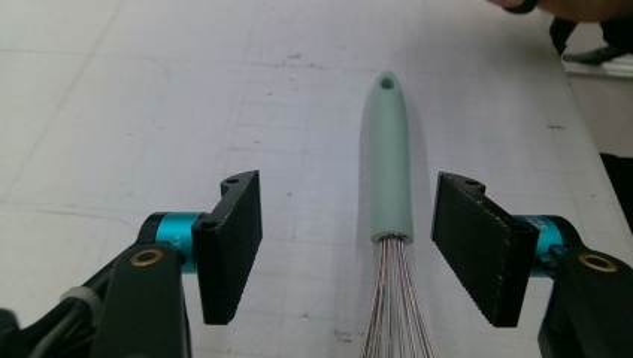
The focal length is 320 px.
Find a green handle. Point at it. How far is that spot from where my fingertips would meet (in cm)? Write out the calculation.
Where the fingertips would meet: pixel (346, 196), depth ≈ 11.2 cm
Green handle: pixel (391, 220), depth ≈ 16.6 cm
Forward = object depth - fingertip depth = 16.6 - 11.2 = 5.4 cm
Right of the fingertips ≈ 2.9 cm
Down from the fingertips ≈ 1.5 cm
Total distance = √(forward² + right² + down²) = √(5.4² + 2.9² + 1.5²) = 6.3 cm
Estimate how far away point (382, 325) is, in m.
0.150
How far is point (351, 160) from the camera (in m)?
0.206
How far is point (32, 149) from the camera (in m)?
0.212
